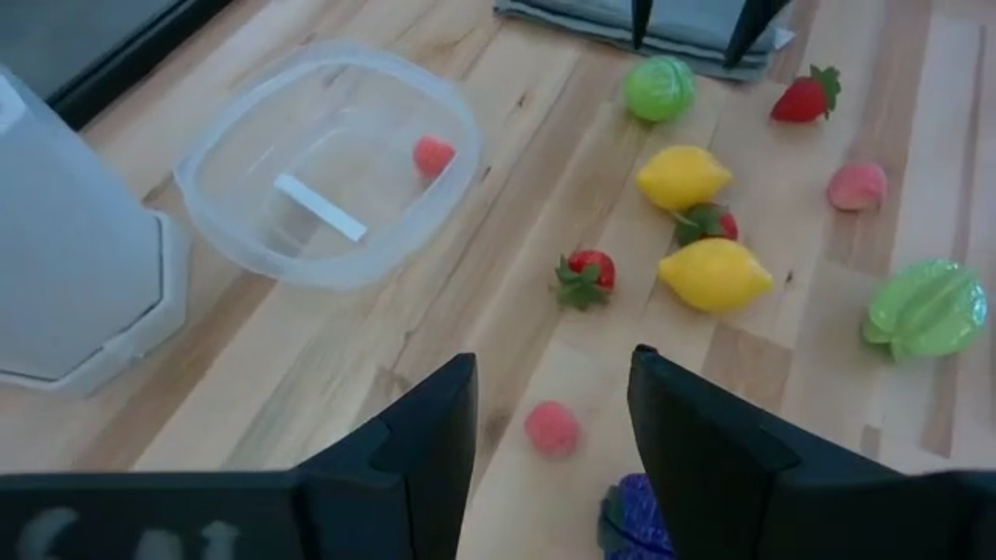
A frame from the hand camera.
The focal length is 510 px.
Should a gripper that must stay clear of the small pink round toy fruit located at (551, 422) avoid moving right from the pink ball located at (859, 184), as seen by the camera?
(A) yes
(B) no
B

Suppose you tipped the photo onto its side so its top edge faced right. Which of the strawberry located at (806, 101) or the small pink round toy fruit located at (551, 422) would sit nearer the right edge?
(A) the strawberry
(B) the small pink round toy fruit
A

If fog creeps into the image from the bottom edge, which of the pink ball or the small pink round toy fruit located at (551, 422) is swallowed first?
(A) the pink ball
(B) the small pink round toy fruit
B

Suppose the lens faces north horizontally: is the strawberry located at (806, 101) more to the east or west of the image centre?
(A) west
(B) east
B

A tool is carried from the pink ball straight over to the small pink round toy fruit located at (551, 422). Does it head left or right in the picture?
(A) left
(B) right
A

